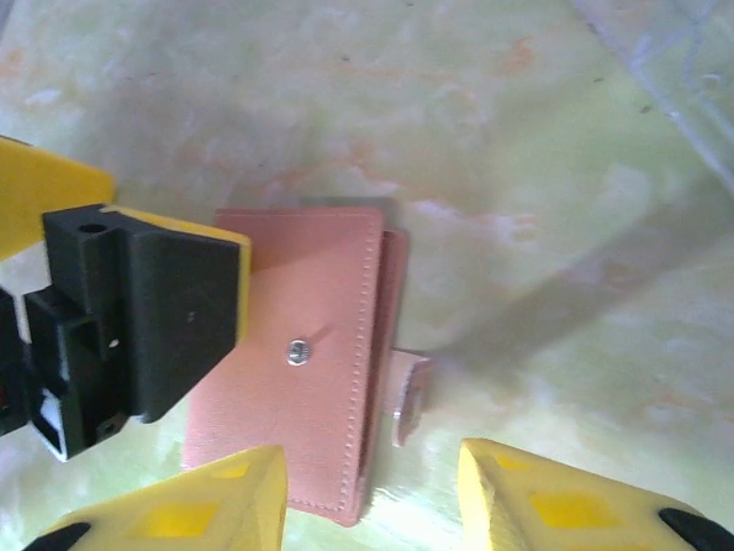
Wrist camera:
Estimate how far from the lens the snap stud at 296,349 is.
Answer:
~17.0 cm.
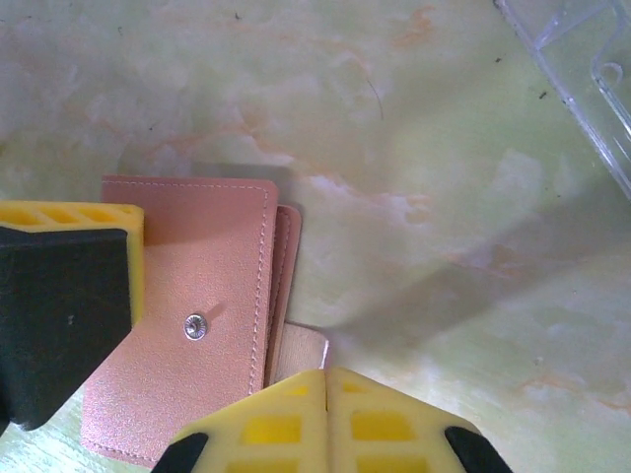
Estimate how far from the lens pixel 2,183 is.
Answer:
~17.6 cm.
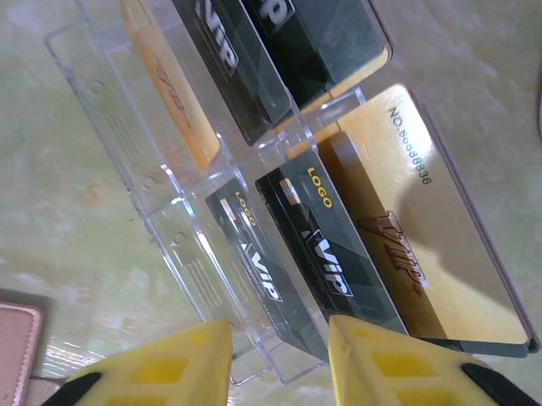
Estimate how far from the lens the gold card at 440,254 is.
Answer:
~10.4 cm.
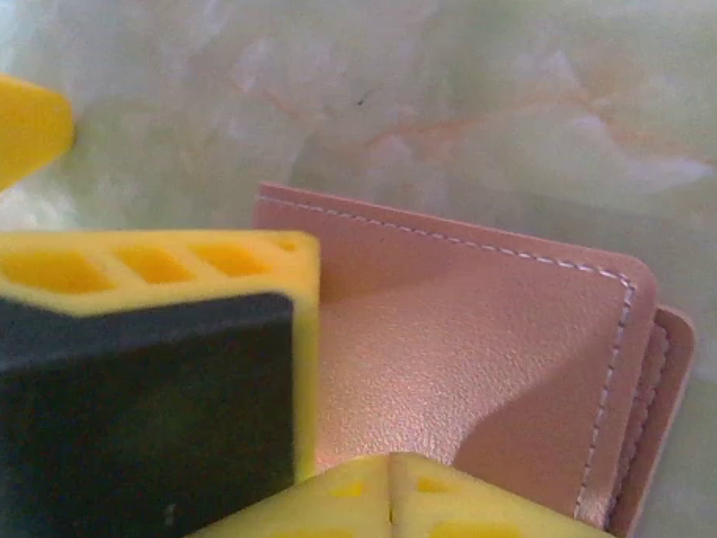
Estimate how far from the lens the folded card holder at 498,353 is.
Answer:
~9.8 cm.
